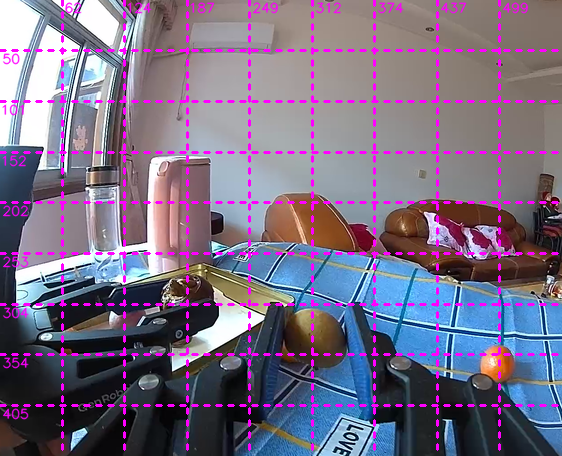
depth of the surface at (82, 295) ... 0.4 feet
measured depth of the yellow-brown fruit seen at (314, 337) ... 0.3 feet
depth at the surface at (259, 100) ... 7.9 feet
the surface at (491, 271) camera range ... 6.0 feet
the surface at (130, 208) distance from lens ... 7.0 feet
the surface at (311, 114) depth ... 8.1 feet
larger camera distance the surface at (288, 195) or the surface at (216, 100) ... the surface at (216, 100)
